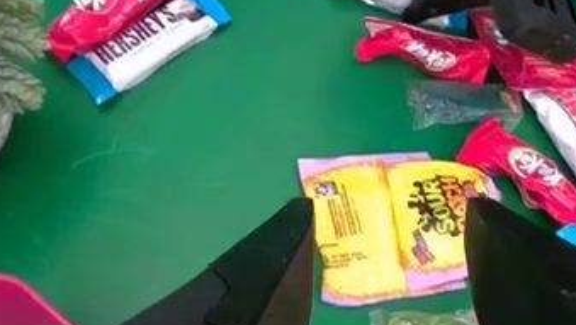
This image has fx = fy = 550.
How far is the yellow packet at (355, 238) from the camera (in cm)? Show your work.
True size ≈ 7.4 cm
Edges: (342, 167), (367, 302)
Size in pixels = √((367 - 342)² + (302 - 167)²) = 137 px
Depth = focal length · true size / size in pixels = 550 · 7.4 / 137 = 29.7 cm
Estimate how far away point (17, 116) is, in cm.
29.5
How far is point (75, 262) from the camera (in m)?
0.270
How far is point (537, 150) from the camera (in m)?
0.340
